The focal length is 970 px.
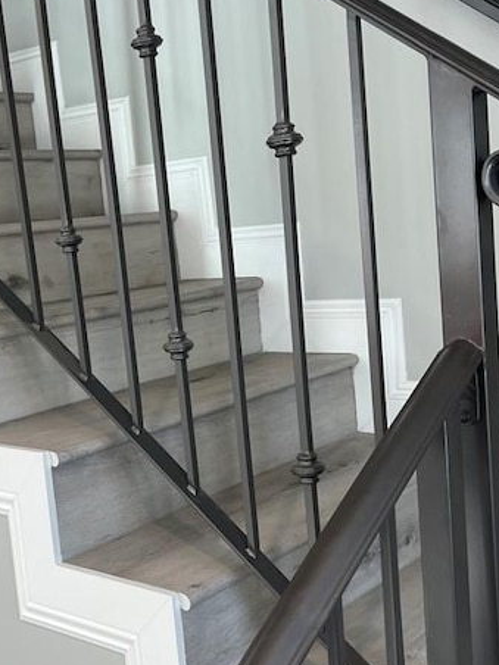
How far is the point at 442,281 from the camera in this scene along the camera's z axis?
4.09 ft

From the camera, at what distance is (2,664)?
1.77 m

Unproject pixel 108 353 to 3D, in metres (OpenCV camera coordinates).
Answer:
(-0.30, 0.05, 2.04)

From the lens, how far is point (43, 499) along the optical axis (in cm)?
160

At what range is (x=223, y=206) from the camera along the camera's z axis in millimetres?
1449

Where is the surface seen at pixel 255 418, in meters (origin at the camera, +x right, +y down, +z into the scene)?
(0.01, 0.19, 2.12)

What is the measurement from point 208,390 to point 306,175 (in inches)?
27.3

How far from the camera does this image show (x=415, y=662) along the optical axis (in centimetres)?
167

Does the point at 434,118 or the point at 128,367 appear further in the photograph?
the point at 128,367

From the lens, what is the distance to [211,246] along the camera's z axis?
8.75ft

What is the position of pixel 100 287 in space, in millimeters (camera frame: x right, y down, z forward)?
(-372, -112, 2399)

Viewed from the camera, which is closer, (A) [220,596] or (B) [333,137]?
(A) [220,596]

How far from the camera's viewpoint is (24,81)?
3063 millimetres

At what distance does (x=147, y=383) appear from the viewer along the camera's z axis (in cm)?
214

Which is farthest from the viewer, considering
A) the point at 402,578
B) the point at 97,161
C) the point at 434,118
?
the point at 97,161

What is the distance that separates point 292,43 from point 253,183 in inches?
14.2

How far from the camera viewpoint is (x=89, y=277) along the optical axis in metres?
2.38

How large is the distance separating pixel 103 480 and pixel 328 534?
794mm

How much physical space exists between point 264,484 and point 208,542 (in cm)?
33

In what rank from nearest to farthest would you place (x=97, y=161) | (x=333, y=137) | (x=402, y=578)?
(x=402, y=578) → (x=333, y=137) → (x=97, y=161)

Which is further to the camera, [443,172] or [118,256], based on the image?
[118,256]

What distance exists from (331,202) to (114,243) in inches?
37.4

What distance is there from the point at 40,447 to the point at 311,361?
35.7 inches
